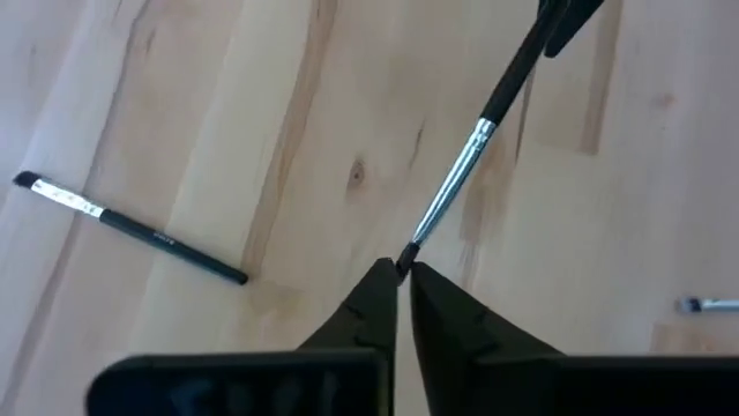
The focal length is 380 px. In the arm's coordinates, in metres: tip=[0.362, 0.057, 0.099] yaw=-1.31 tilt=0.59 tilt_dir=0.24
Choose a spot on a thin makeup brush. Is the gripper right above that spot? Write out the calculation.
Thin makeup brush: pixel (29, 179)
Going straight down, the gripper lands at: (390, 288)
Offset right in the image ≈ -0.191 m
Offset up in the image ≈ 0.055 m
Image right, in the arm's axes = (cos(yaw), sin(yaw)) = (cos(-1.31), sin(-1.31)) = (0.258, -0.966)
Image up, in the arm's axes = (-sin(yaw), cos(yaw)) = (0.966, 0.258)
Move = offset right * image right + offset up * image up = -0.191 * (0.258, -0.966) + 0.055 * (0.966, 0.258) = (0.004, 0.199) m
Target = tip + move = (0.362, 0.057) + (0.004, 0.199) = (0.366, 0.256) m
Length of the move = sqrt(0.004^2 + 0.199^2) = 0.199 m
Lined up (within 0.02 m)? 0.199 >= 0.02, so no
